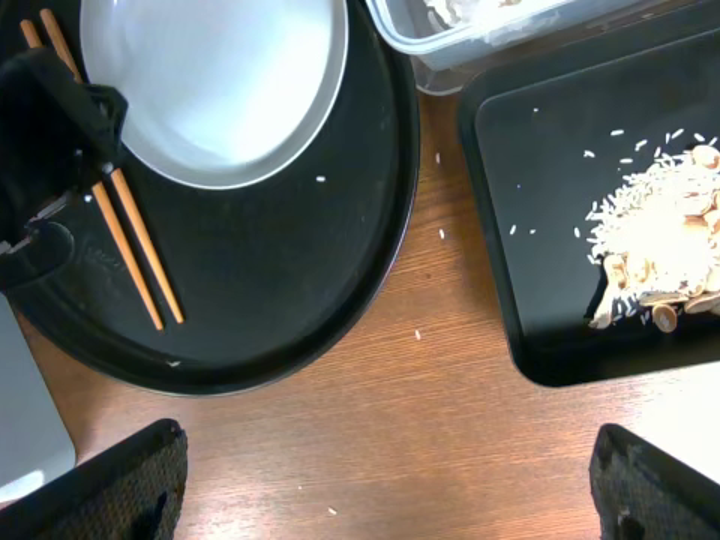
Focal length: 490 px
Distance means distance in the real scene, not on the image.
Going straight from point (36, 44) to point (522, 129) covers 35.1 cm.
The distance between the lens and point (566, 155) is 29.0 cm.
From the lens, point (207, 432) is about 40.3 cm away.
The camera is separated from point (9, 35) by 37.1 cm.
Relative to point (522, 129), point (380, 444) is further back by 7.0 cm.
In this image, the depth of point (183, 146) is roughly 35.1 cm.
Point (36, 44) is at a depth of 36.4 cm.
